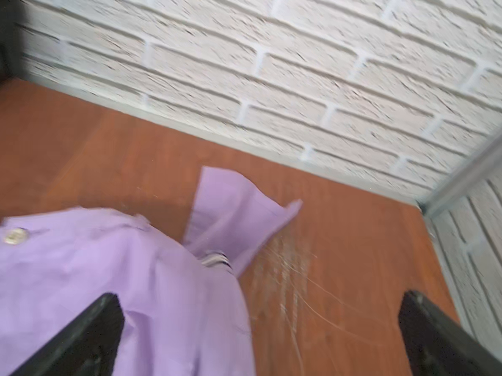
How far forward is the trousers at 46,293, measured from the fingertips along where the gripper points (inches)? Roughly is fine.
4 inches
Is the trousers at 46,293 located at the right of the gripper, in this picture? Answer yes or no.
no
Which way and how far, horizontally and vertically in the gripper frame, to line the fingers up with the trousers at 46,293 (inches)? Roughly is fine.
7 inches left and 5 inches down
